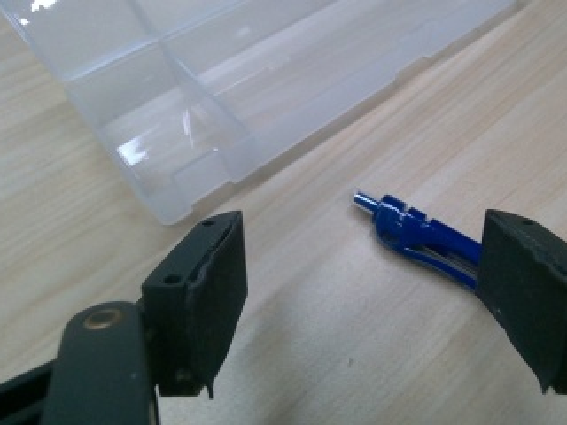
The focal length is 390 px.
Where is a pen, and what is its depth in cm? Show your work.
Pixel: (420, 234)
Opposite edges: (407, 255), (427, 218)
Size in the image = √((427 - 407)² + (255 - 218)²) = 42 px
Real size ≈ 1.4 cm
Depth = focal length · real size / size in the image = 390 · 1.4 / 42 = 13.0 cm
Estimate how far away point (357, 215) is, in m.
0.139
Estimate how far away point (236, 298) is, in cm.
9.2
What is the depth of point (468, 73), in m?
0.174
